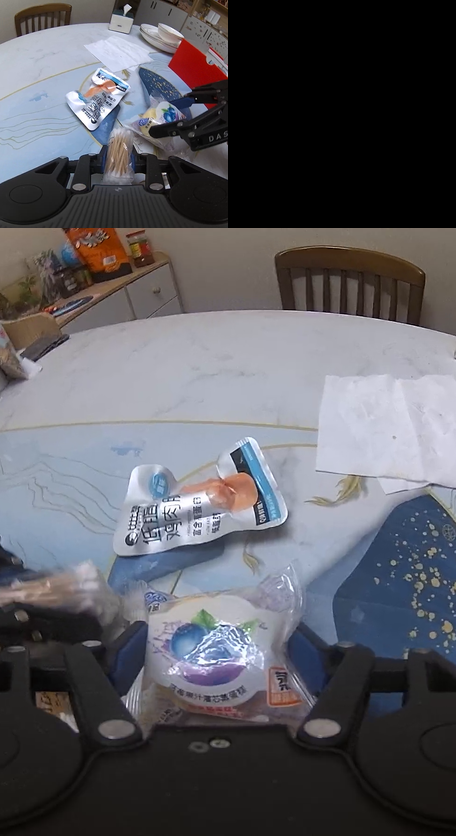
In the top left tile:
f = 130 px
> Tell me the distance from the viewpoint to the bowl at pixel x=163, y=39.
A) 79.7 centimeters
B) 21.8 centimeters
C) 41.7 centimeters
C) 41.7 centimeters
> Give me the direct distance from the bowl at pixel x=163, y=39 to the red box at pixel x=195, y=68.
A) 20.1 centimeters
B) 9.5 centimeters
A) 20.1 centimeters
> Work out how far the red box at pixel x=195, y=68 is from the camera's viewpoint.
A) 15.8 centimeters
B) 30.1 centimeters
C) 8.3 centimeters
B) 30.1 centimeters
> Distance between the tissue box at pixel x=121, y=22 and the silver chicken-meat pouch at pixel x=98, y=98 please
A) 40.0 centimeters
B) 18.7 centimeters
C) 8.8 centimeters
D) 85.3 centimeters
A) 40.0 centimeters
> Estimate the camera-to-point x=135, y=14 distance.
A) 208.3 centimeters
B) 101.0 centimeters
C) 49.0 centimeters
A) 208.3 centimeters
